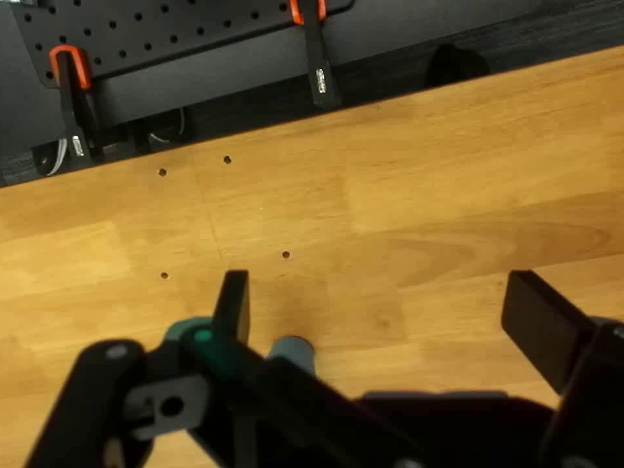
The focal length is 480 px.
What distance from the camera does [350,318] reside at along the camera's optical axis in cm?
59.2

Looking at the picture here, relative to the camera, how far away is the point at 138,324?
626 mm

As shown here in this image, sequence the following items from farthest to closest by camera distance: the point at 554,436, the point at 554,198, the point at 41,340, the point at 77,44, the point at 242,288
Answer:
the point at 41,340
the point at 554,198
the point at 77,44
the point at 242,288
the point at 554,436

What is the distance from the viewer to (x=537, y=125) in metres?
0.50

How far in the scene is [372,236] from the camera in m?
0.56

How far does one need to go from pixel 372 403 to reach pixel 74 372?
63 mm

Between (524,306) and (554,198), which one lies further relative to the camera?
(554,198)

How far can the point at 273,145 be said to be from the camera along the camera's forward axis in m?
0.53

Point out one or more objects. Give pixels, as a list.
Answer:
- blue-grey cup (295,352)

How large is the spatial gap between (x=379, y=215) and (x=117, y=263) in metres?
0.34

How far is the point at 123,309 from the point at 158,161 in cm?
21.0

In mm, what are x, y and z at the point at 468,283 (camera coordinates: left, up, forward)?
(-182, -57, 562)

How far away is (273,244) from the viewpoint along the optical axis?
57.1 cm

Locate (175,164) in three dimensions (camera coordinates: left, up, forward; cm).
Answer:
(15.8, 8.1, 54.9)

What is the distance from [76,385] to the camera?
0.09 meters

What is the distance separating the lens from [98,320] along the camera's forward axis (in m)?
0.63

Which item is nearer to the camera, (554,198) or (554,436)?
(554,436)

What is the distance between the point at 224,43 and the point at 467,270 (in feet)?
1.18
